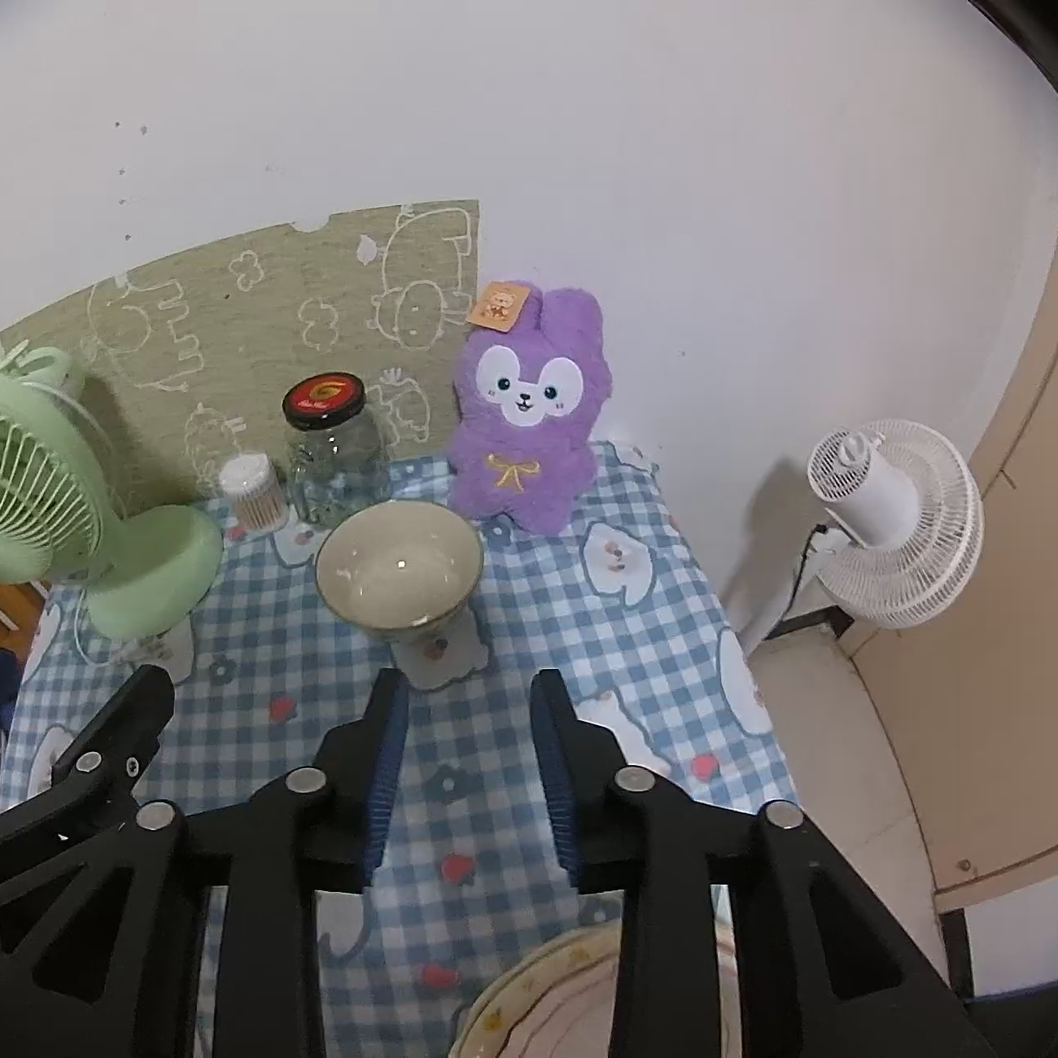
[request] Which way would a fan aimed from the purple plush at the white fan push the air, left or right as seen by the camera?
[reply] Right.
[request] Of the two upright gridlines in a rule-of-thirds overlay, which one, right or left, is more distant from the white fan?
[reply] Left.
